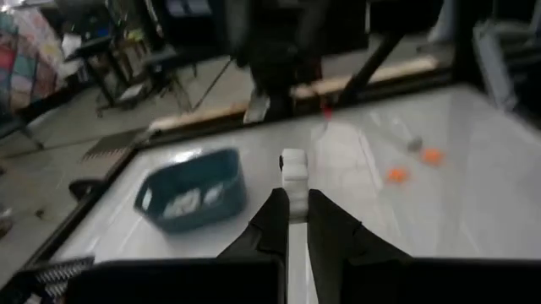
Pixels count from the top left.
camera proximity the blue-grey bin at pixel (190,193) vs the white trinket at pixel (292,172): The white trinket
sensor-to-point (163,220) distance: 362 mm
point (49,69) z distance from camera: 4738 mm
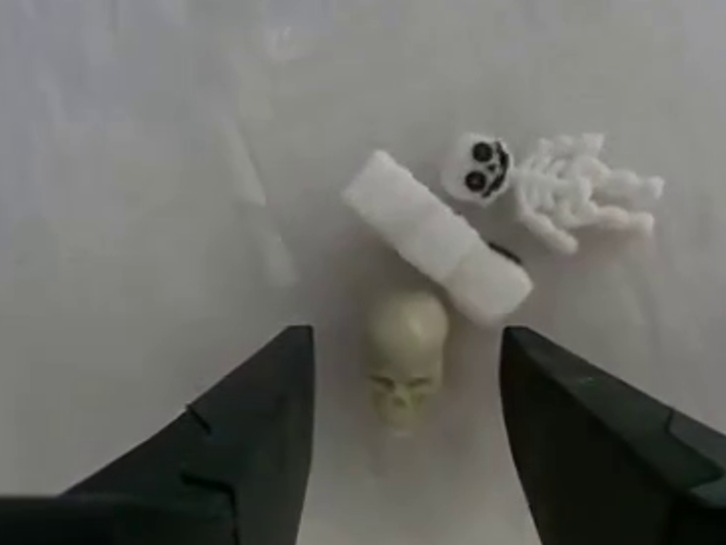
sensor-to-little white skeleton at pixel (559,188) distance: 102 mm
the pale plastic skull at pixel (405,356) z distance from camera: 106 mm
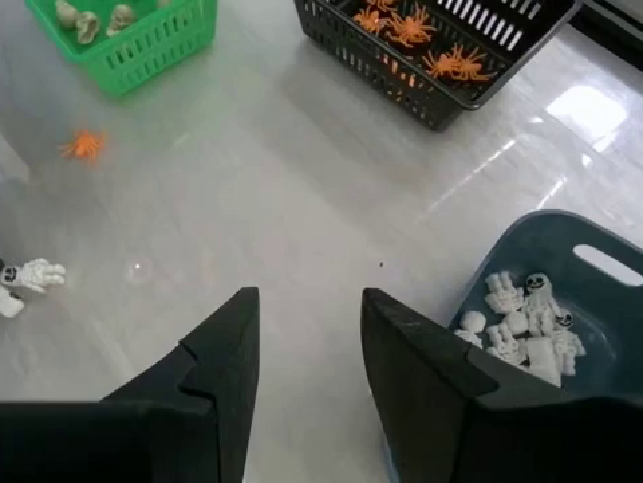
sensor-to-blue-grey bin at pixel (603,313) distance: 242 mm
the white skeleton at pixel (15,279) z distance from camera: 239 mm
